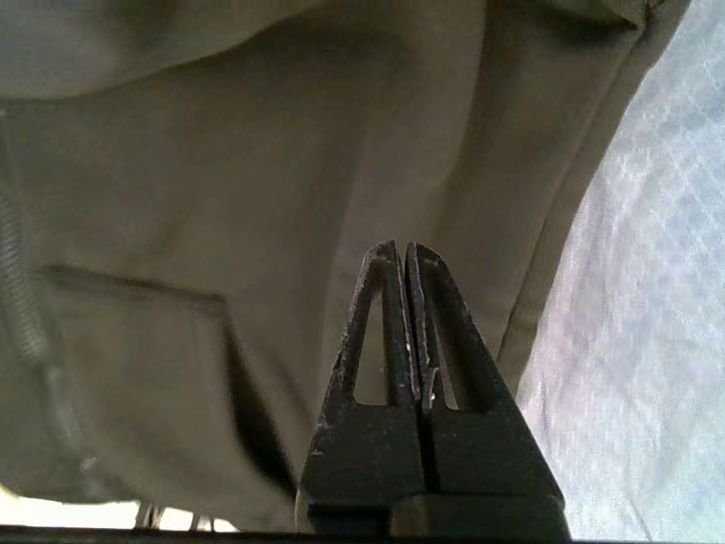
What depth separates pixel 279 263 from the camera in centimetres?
18.4

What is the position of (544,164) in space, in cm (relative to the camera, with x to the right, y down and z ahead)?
(5.7, -3.4, 15.3)

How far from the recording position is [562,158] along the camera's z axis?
15.1cm

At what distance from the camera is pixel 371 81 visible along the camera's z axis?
0.149 meters

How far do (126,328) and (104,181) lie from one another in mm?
65

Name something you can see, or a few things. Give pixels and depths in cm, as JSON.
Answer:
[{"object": "zipper", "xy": [10, 264], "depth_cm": 20.2}, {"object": "garment", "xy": [214, 190], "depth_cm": 17.4}]

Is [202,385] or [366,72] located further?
[202,385]

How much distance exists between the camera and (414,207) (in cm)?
16.2

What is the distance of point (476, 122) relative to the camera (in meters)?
0.152

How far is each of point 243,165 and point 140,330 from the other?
0.089 m

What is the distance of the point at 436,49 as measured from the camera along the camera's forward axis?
14.0 cm

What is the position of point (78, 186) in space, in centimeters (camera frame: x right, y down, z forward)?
(-10.6, -3.2, 17.9)

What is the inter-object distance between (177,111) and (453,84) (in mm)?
90

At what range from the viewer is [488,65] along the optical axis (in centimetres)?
14.5

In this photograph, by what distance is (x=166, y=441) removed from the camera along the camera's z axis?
0.227m

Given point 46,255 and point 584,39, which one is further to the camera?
point 46,255
